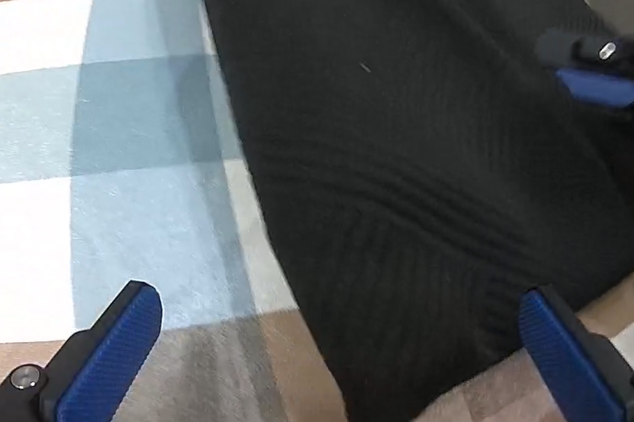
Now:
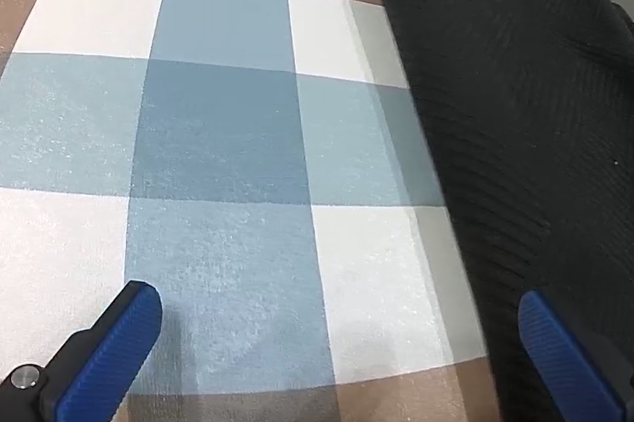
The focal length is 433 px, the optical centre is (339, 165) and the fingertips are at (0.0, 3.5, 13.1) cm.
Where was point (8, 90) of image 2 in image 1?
out of view
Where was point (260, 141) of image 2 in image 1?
[179, 114]
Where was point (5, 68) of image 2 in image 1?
out of view
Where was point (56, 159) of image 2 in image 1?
[10, 156]
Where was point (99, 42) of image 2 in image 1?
[39, 58]
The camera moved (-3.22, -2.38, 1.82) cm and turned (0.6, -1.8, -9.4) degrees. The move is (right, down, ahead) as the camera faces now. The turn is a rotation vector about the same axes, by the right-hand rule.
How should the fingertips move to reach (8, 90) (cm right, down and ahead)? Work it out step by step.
Match in image 1: out of view, so can't triangulate
Estimated depth ≈ 14.7 cm
Right of the camera ≈ -14.5 cm
Down from the camera ≈ -3.3 cm
From the fingertips = (right, down, depth) − fingertips = (-14.5, -3.3, 14.7) − (0.0, 3.5, 13.1) = (-14.5, -6.8, 1.6) cm
Between the fingers? no
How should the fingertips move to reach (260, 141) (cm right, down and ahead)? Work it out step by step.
Match in image 1: (179, 114)
Lens distortion: too large to triangulate
Estimated depth ≈ 18.3 cm
Right of the camera = (x − centre x) × depth ÷ focal length = (260 − 339) × 18.3 ÷ 433 = -3.3 cm
Down from the camera = (y − centre y) × depth ÷ focal length = (141 − 165) × 18.3 ÷ 433 = -1.0 cm
From the fingertips = (right, down, depth) − fingertips = (-3.3, -1.0, 18.3) − (0.0, 3.5, 13.1) = (-3.3, -4.5, 5.2) cm
Between the fingers? no
